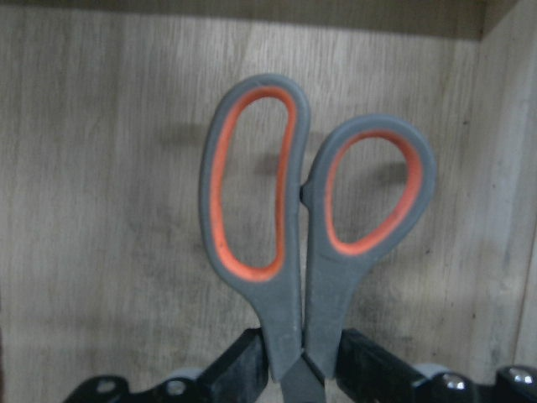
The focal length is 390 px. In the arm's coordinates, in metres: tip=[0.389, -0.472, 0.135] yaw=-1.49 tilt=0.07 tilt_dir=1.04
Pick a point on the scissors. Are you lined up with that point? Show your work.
Scissors: at (303, 354)
Going straight down, the gripper lands at: (299, 343)
Offset right in the picture ~ 0.001 m
Offset up in the picture ~ 0.009 m (as if seen from straight overhead; perspective puts the point's pixel below the landing spot)
Picture right, in the arm's axes = (cos(yaw), sin(yaw)) = (cos(-1.49), sin(-1.49)) = (0.081, -0.997)
Picture up, in the arm's axes = (-sin(yaw), cos(yaw)) = (0.997, 0.081)
Move = offset right * picture right + offset up * picture up = 0.001 * (0.081, -0.997) + 0.009 * (0.997, 0.081) = (0.009, 0.000) m
Goal = tip + move = (0.389, -0.472) + (0.009, 0.000) = (0.398, -0.472) m
Length of the move = sqrt(0.009**2 + 0.000**2) = 0.009 m
Lined up (within 0.02 m)? 0.009 < 0.02, so yes
